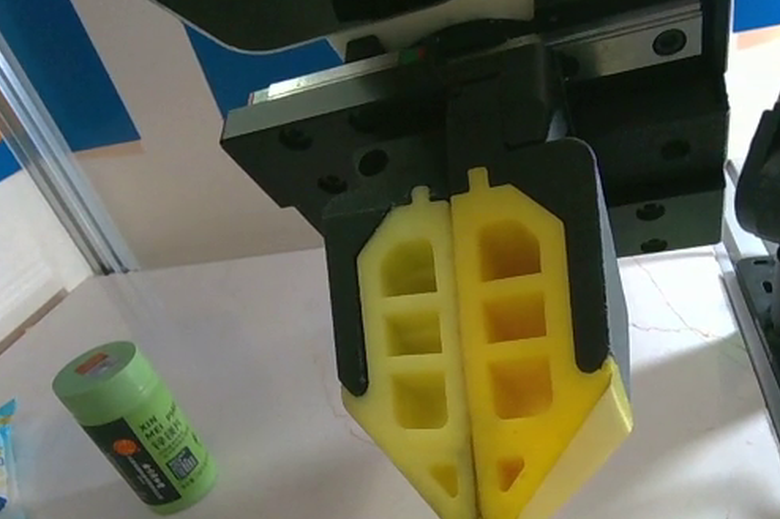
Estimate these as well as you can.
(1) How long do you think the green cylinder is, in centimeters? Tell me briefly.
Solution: Around 11.6 cm long.
